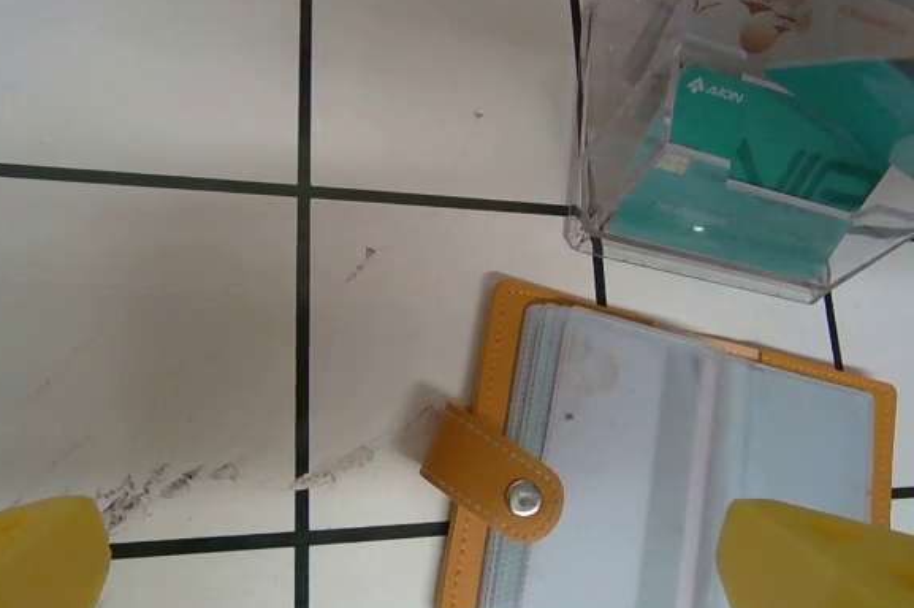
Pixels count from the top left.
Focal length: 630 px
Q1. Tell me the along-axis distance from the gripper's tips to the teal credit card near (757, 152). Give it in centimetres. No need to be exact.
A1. ~13 centimetres

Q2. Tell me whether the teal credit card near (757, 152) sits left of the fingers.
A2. no

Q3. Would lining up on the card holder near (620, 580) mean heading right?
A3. yes

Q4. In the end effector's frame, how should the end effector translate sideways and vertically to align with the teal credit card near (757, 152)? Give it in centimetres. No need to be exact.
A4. 11 centimetres right, then 3 centimetres up

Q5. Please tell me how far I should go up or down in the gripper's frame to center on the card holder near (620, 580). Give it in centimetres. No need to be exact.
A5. 8 centimetres down

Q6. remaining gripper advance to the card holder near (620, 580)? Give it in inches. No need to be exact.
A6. ~2 inches

